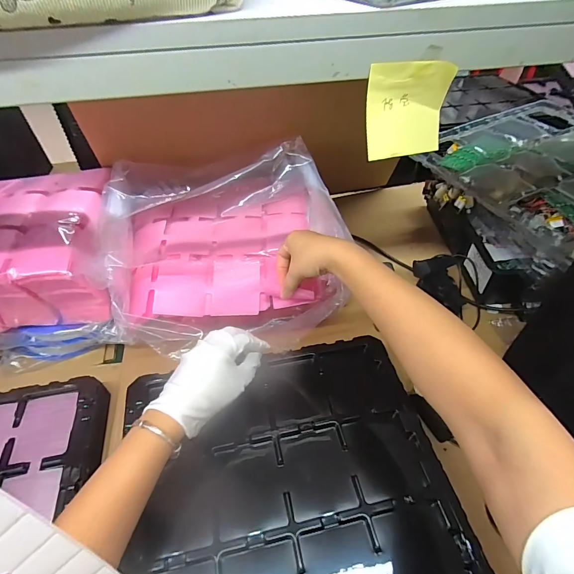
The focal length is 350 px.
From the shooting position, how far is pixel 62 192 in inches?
22.64

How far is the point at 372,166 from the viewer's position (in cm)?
84.1

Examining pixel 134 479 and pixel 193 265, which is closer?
pixel 134 479

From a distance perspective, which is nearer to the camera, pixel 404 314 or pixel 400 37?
pixel 400 37

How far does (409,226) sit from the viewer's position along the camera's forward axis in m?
0.81

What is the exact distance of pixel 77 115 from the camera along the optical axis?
57.2cm

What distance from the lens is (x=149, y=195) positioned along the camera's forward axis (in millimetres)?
594

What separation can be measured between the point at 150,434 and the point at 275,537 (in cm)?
17.2

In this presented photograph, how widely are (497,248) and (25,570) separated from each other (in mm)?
695

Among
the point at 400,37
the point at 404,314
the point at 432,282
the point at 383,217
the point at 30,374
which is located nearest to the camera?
the point at 400,37

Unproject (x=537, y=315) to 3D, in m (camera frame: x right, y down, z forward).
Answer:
(0.361, 0.041, 0.508)

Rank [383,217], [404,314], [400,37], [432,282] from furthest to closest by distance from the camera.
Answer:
[383,217]
[432,282]
[404,314]
[400,37]

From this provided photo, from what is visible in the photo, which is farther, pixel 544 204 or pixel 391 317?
pixel 544 204

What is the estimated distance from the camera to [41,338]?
564 millimetres

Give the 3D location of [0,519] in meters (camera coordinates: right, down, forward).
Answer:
(-0.107, 0.087, 0.132)

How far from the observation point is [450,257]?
27.37 inches

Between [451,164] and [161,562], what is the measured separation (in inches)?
30.01

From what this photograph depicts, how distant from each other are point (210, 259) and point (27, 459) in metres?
0.36

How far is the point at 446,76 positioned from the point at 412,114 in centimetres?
3.8

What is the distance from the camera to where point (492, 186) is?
2.090 feet

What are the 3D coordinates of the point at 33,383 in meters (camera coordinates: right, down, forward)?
(-0.378, 0.144, 0.527)

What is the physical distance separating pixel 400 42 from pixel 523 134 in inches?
21.70

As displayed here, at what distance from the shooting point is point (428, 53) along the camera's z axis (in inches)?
11.32
